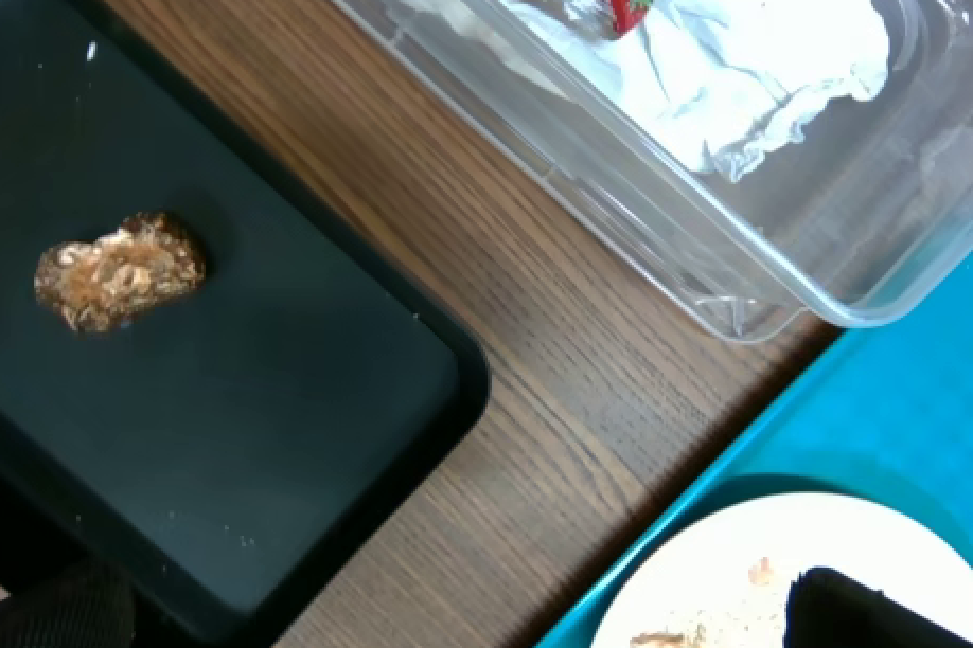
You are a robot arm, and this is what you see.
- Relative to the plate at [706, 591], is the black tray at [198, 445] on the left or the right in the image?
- Left
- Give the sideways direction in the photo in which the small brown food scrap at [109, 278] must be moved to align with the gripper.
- Right
